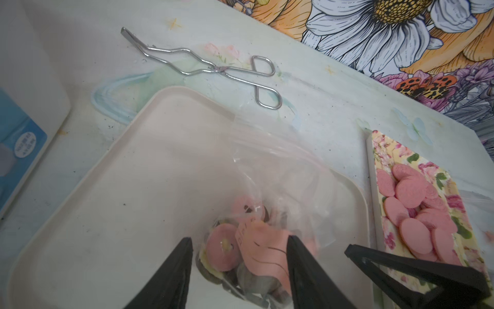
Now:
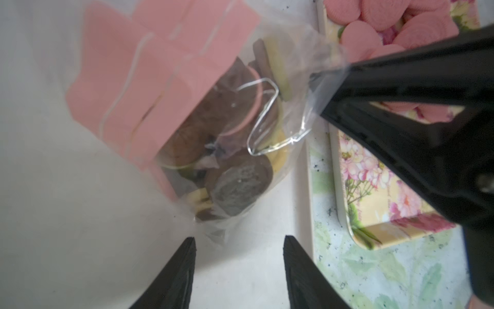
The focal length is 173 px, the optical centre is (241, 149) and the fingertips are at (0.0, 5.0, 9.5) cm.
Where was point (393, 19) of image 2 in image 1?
[415, 204]
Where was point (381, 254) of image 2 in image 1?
out of view
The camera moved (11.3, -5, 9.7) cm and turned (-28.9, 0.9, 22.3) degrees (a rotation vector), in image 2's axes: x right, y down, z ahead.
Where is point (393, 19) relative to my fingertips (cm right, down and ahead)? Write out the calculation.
In image 1: (415, 204)
Lens distortion: small, but non-square pixels can throw off triangulation
Depth ≈ 16.1 cm
Right of the camera ≈ 14.2 cm
Down from the camera ≈ -11.3 cm
From the fingertips = (right, down, depth) - fingertips = (14.2, -11.3, 16.1) - (0.0, 5.0, 9.5) = (14.2, -16.3, 6.6) cm
Is that point where the fingertips would close? no
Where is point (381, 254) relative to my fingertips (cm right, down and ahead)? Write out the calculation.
In image 1: out of view, so can't triangulate
Depth ≈ 15.6 cm
Right of the camera ≈ 12.6 cm
Down from the camera ≈ 8.9 cm
From the fingertips = (right, down, depth) - fingertips = (12.6, 8.9, 15.6) - (0.0, 5.0, 9.5) = (12.6, 3.9, 6.1) cm
Is that point where the fingertips would close? no
